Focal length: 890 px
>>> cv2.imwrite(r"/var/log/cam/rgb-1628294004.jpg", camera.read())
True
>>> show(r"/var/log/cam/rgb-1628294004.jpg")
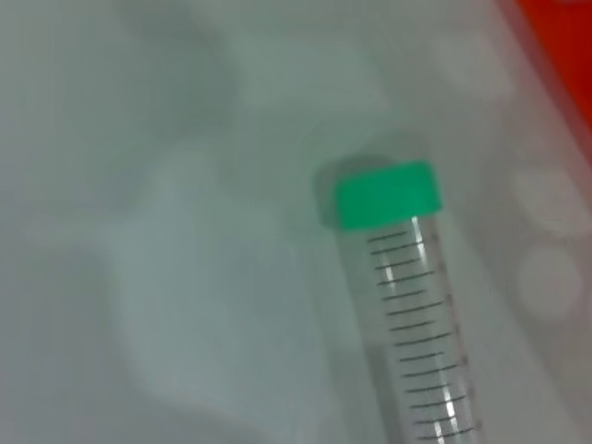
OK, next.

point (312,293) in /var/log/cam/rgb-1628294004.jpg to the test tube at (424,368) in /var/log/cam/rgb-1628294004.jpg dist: 2.6 centimeters
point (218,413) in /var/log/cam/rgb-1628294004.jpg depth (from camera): 17.1 centimeters
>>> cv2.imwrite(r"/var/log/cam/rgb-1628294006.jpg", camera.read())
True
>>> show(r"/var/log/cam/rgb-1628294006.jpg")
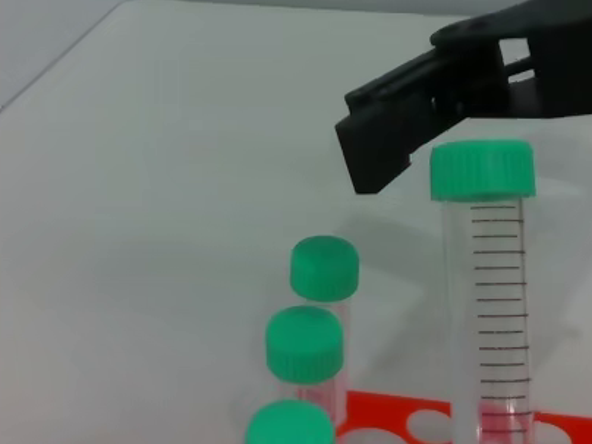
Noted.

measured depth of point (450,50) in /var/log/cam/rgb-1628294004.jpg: 19.6 centimeters
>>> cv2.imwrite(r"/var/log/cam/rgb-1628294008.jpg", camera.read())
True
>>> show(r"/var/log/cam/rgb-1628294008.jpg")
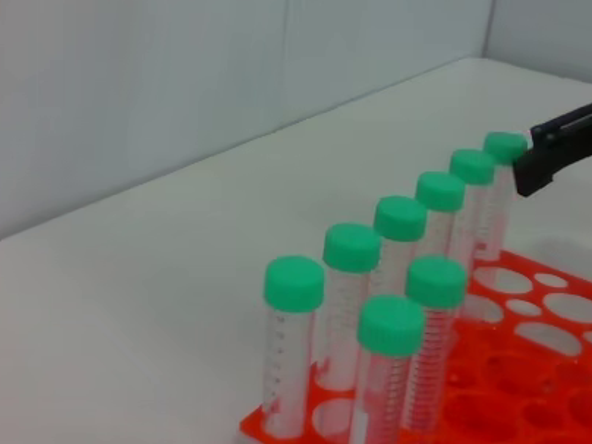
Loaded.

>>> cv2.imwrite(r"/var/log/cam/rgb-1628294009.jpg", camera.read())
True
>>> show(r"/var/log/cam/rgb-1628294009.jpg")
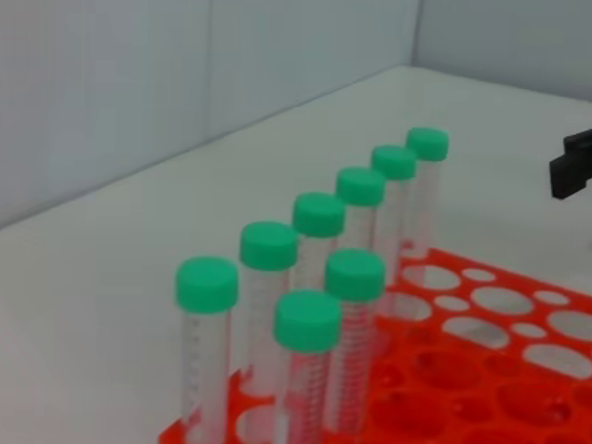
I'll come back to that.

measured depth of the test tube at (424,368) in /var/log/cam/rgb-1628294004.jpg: 18.0 centimeters
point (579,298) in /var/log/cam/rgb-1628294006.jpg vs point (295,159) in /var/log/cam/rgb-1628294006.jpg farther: point (295,159) in /var/log/cam/rgb-1628294006.jpg
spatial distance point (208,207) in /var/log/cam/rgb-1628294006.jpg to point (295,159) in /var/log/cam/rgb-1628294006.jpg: 7.3 centimeters
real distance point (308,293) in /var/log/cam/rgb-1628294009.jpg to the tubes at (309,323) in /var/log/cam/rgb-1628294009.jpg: 1.4 centimeters
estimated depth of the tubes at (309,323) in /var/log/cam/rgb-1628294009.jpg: 26.0 centimeters
